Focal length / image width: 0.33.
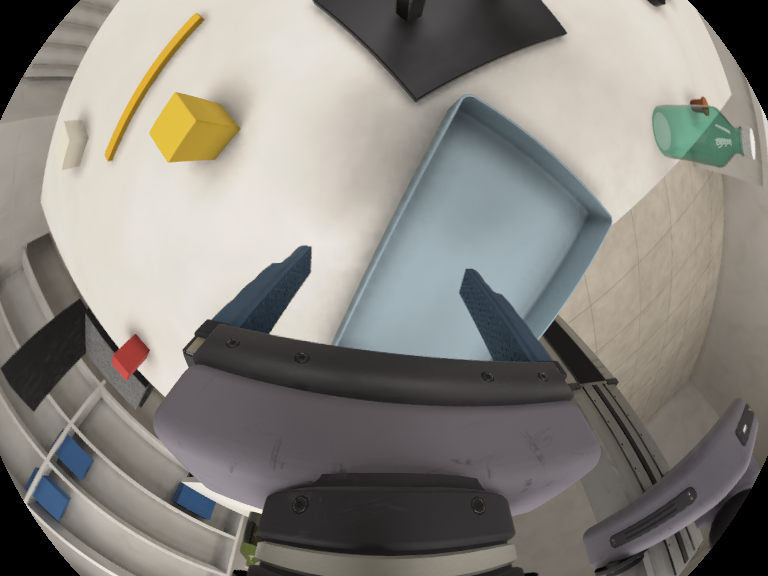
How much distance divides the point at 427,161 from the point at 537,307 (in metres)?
0.23

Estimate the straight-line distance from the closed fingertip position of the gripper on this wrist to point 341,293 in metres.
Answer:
0.10

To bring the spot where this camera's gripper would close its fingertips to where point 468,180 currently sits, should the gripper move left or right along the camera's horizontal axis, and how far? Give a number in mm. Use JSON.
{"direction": "right", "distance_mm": 84}

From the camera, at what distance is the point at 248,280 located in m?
0.29

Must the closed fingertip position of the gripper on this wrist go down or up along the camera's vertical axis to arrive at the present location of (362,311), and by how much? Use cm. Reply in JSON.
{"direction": "down", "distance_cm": 4.3}

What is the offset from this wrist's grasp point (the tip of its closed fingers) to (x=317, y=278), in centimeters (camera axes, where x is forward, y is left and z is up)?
(7.8, 8.1, -0.4)

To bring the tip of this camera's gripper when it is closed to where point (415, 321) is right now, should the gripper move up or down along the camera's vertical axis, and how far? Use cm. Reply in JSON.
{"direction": "down", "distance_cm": 5.6}

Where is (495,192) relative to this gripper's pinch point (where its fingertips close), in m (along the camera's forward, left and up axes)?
(0.030, -0.115, 0.087)

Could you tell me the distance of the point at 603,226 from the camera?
8.28 inches

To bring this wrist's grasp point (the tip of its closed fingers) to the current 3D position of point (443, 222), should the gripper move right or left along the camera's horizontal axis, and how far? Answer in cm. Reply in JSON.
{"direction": "right", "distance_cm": 5.9}

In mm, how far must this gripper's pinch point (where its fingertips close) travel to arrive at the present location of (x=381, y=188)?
93

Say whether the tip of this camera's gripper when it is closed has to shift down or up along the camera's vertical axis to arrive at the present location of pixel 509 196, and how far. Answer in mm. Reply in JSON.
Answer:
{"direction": "up", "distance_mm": 84}

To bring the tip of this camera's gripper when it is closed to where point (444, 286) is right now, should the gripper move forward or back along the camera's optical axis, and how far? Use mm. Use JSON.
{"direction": "forward", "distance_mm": 79}

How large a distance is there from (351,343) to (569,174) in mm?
323

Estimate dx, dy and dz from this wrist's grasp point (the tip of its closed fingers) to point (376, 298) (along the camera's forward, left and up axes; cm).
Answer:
(8.6, 1.2, -2.7)

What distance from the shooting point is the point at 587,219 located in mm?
238

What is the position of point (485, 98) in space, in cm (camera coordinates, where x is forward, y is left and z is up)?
(19.5, -10.5, 19.7)

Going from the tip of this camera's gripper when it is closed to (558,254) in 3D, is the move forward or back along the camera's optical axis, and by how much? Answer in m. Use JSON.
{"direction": "forward", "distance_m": 0.058}

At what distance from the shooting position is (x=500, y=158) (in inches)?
8.72

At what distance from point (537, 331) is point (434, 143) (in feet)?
0.80
